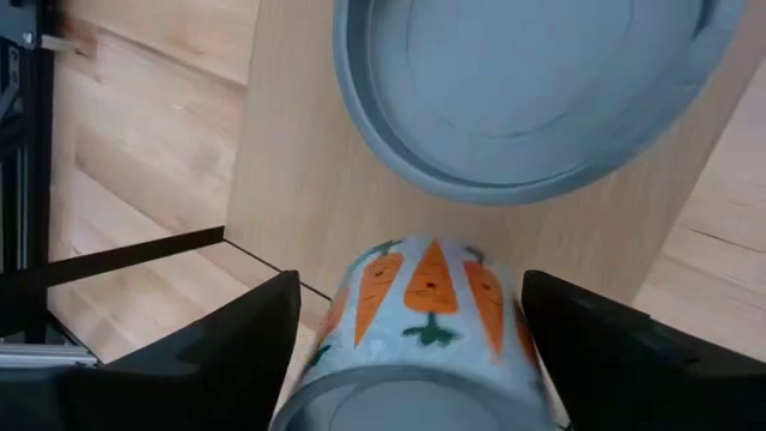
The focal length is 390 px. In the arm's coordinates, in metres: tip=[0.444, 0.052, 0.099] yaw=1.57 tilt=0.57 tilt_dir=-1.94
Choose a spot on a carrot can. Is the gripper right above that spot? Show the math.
Carrot can: at (418, 323)
Going straight down, the gripper lands at: (417, 284)
Error right in the image ≈ 0.015 m
Error up in the image ≈ 0.004 m
Image right, in the arm's axes = (cos(yaw), sin(yaw)) = (cos(1.57), sin(1.57)) = (0.001, 1.000)
Image up, in the arm's axes = (-sin(yaw), cos(yaw)) = (-1.000, 0.001)
Move = error right * image right + error up * image up = 0.015 * (0.001, 1.000) + 0.004 * (-1.000, 0.001) = (-0.004, 0.015) m
New position = tip + move = (0.444, 0.052) + (-0.004, 0.015) = (0.440, 0.067) m
Distance to move = sqrt((-0.004)^2 + 0.015^2) = 0.016 m
Lined up (within 0.02 m)? 0.016 < 0.02, so yes
